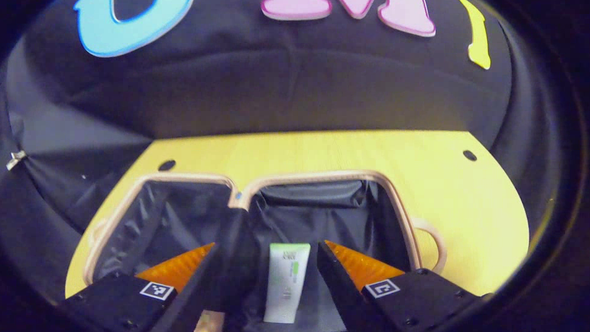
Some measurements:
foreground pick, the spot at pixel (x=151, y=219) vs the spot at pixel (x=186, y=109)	spot at pixel (x=151, y=219)
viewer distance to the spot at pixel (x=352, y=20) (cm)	25
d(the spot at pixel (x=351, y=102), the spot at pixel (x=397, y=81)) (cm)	13
